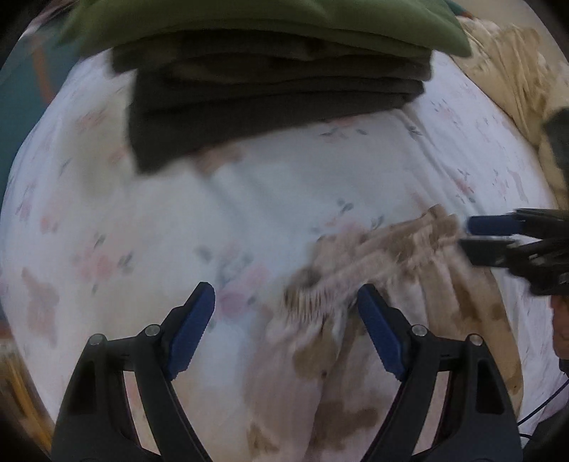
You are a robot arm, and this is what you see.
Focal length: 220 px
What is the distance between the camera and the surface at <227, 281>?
Around 12.6 centimeters.

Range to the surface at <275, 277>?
Approximately 12.9 centimeters.

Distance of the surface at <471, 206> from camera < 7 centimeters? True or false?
False

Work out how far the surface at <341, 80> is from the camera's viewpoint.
It's about 15.2 centimeters away.

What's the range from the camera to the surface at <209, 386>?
I'd estimate 9.9 centimeters.

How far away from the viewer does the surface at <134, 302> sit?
Somewhere near 11.1 centimeters.

